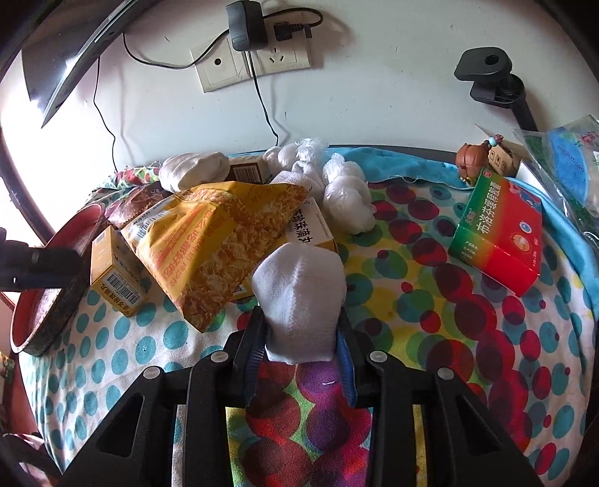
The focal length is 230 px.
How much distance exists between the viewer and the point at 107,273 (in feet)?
0.437

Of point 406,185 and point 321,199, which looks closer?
point 321,199

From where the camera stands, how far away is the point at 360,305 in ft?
0.446

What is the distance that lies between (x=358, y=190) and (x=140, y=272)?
0.717 feet

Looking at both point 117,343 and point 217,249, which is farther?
point 117,343

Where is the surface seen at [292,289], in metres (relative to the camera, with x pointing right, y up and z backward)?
(-0.002, -0.015, -0.096)

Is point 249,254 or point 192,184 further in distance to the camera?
point 192,184

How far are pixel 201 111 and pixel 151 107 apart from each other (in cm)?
12.0

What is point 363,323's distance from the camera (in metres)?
0.128

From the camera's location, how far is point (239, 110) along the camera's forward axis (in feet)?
0.958

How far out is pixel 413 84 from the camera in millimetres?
206

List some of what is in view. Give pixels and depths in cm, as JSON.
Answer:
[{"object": "rolled white sock", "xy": [300, 292], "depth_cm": 9.6}]

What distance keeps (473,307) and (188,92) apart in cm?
44.1

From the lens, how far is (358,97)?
244 mm

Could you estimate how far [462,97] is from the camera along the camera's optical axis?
192 mm

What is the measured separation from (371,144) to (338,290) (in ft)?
0.886

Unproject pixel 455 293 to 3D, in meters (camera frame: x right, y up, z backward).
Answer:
(0.104, -0.027, -0.125)

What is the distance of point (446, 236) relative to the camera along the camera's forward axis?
0.515ft
